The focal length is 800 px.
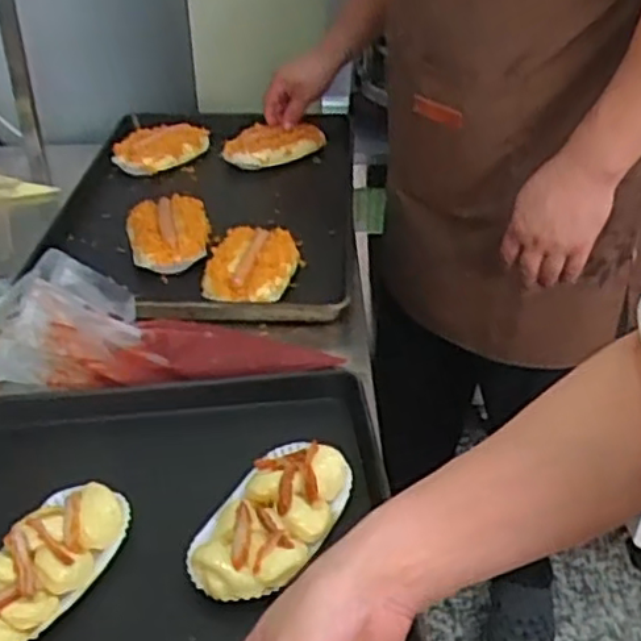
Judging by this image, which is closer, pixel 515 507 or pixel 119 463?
pixel 515 507

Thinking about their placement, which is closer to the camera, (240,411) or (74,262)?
(240,411)

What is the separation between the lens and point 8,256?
1214mm

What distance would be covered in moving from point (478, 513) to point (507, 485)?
0.02m

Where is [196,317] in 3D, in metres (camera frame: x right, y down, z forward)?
(-0.149, -0.003, 0.965)

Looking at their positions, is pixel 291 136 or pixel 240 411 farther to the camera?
pixel 291 136

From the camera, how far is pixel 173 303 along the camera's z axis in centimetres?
95.8

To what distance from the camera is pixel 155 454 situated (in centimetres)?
81.8

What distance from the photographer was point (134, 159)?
1.43 meters

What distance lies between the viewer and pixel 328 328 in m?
0.95

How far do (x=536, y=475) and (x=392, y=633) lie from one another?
0.363 feet

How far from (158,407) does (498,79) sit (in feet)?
1.68

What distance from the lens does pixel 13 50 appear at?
1700 millimetres

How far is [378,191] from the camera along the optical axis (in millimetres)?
1623

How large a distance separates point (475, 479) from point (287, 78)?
1101mm

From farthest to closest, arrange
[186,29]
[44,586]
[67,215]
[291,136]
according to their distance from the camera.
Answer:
1. [186,29]
2. [291,136]
3. [67,215]
4. [44,586]

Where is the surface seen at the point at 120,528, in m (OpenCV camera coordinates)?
(-0.169, 0.176, 0.668)

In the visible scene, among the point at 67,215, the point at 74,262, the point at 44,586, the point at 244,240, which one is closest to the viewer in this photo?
the point at 44,586

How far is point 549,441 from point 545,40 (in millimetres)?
610

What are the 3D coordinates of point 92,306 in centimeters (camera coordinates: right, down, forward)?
(-25.8, -1.6, 90.4)

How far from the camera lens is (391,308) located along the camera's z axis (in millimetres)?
1476

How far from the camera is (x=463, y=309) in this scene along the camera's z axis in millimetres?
1105

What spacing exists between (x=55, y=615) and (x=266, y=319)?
17.46 inches
